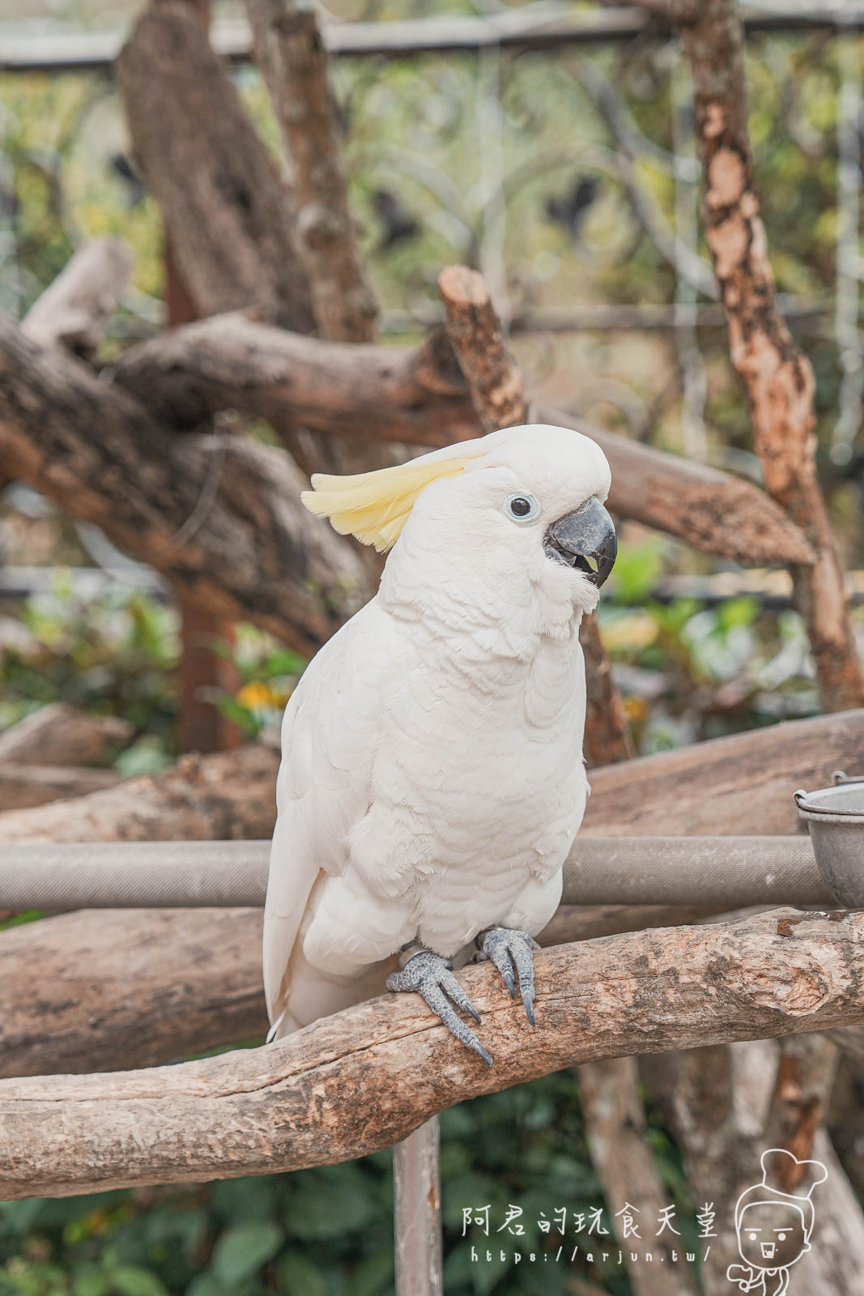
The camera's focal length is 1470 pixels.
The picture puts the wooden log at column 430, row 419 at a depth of 1286 millimetres.
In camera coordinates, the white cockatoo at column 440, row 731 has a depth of 842 millimetres.
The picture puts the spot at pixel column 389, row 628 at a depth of 862 millimetres.
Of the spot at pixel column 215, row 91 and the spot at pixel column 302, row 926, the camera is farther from the spot at pixel column 215, row 91.
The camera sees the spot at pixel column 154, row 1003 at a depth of 1113 millimetres.
